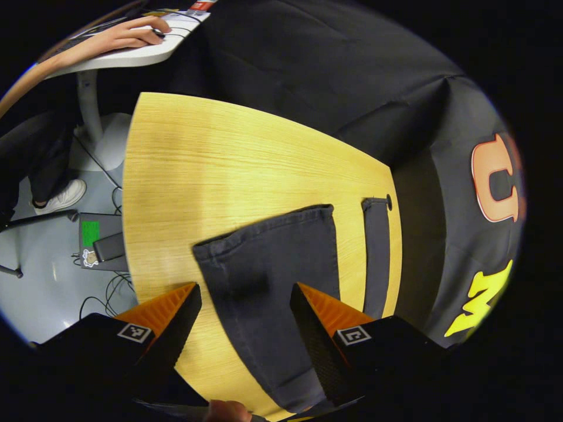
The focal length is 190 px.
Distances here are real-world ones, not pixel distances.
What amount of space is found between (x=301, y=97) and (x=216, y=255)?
714mm

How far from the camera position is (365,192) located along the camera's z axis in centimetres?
37.5

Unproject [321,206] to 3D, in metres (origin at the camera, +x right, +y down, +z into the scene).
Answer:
(0.052, -0.007, 0.243)

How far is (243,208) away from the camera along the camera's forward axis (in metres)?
0.170

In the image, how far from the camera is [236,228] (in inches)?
6.36

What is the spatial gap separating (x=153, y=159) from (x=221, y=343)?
7.84 inches

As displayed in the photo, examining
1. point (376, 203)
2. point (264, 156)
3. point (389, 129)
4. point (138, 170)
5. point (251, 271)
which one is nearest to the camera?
point (138, 170)

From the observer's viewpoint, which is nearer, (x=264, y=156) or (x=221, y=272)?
(x=221, y=272)

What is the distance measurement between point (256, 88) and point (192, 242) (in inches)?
28.72

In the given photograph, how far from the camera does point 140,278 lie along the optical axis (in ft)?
0.324

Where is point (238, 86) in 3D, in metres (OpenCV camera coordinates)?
(-0.146, -0.568, 0.580)

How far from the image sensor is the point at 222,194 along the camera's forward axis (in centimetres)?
15.8

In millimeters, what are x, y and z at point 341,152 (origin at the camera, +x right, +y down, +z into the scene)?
(118, -125, 332)

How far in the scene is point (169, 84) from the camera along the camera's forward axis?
1.681ft

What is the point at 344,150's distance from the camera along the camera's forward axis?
13.56 inches

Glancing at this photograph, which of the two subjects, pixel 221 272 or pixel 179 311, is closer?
pixel 179 311

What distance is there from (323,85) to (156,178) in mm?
686

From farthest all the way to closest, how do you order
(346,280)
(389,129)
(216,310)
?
(389,129) > (346,280) > (216,310)

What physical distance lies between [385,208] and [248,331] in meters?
0.451

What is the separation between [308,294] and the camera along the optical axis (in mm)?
124

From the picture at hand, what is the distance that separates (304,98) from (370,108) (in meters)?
0.262

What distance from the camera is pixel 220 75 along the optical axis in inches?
20.78

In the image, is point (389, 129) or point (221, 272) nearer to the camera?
point (221, 272)
